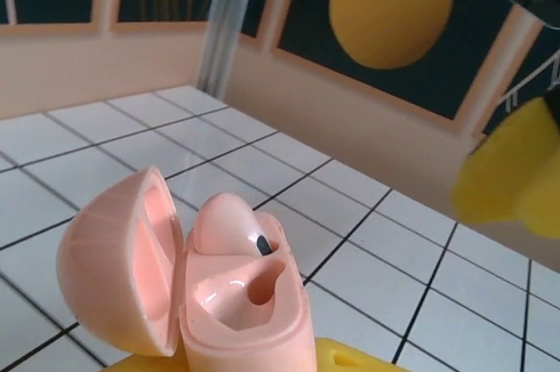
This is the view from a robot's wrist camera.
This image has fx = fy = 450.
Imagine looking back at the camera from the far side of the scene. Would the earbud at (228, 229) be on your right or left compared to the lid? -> left
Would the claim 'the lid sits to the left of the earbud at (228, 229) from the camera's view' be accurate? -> yes
